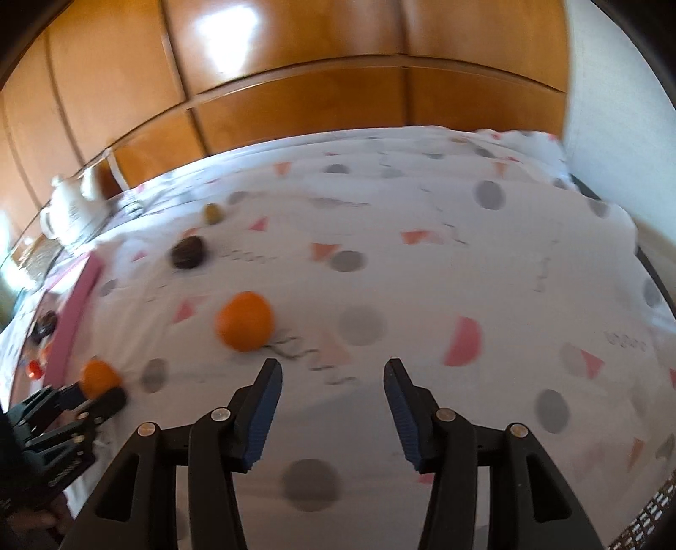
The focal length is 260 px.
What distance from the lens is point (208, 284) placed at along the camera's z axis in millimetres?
224

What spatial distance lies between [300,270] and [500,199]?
0.21m

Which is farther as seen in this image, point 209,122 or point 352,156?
point 209,122

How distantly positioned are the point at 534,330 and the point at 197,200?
43.0cm

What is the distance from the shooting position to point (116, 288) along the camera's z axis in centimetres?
24.4

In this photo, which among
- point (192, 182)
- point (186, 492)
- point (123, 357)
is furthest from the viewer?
point (192, 182)

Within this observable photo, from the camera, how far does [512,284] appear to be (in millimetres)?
174

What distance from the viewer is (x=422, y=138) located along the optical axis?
0.37 meters

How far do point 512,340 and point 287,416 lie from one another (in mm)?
155

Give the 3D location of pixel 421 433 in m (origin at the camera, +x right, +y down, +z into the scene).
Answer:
(0.027, 0.042, 0.067)

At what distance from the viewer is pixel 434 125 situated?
0.37 metres

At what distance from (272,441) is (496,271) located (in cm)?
20.6

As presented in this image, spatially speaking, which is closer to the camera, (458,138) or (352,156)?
(352,156)

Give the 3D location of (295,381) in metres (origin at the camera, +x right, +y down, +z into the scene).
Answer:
(-0.023, 0.053, 0.153)

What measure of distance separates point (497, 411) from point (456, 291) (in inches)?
3.66

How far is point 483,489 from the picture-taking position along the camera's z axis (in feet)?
0.29

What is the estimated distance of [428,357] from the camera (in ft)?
0.49

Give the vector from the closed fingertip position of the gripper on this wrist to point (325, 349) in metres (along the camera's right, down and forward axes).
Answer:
(-0.005, -0.002, 0.037)

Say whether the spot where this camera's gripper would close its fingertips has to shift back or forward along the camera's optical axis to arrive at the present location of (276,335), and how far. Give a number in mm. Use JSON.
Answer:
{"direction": "forward", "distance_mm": 50}

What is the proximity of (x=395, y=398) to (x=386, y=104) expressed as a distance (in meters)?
0.46

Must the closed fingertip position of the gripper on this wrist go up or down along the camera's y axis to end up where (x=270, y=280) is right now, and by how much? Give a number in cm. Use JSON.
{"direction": "up", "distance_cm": 4.9}

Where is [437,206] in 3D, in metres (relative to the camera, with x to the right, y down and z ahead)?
(0.106, -0.090, 0.237)

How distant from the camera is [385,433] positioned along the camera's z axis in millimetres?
125

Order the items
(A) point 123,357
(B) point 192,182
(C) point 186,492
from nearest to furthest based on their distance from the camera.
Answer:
(C) point 186,492 < (A) point 123,357 < (B) point 192,182

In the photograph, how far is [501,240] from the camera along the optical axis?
0.20m

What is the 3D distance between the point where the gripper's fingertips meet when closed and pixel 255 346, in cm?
6.0

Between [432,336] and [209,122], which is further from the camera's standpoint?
[209,122]
